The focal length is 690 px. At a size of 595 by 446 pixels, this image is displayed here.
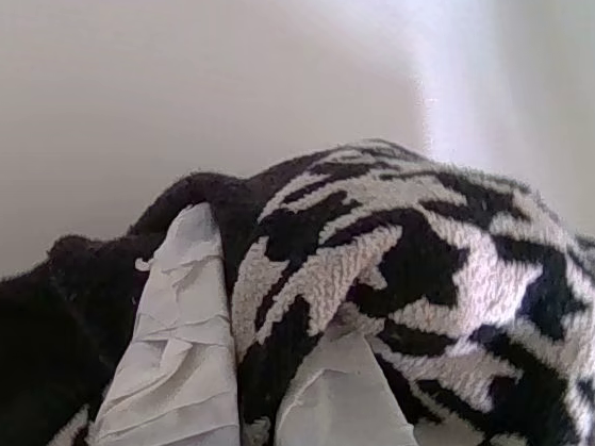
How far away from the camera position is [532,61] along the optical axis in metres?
0.708

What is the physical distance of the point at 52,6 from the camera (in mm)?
371

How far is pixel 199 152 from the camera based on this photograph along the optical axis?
415 mm

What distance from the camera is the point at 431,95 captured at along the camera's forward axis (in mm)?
598

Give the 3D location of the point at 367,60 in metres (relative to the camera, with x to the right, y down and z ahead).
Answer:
(0.050, -0.123, 0.554)

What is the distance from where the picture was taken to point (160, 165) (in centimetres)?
39.2

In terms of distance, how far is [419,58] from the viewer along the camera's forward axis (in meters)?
0.600

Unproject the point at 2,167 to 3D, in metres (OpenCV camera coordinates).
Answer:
(-0.145, -0.028, 0.324)

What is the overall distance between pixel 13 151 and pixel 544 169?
19.63 inches

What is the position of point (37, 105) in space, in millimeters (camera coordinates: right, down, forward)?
(-135, -61, 347)

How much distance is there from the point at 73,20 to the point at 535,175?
1.488 feet

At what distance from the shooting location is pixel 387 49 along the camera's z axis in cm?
57.5

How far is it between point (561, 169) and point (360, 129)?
236mm

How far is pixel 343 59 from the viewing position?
0.535 metres

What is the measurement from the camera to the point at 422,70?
598mm
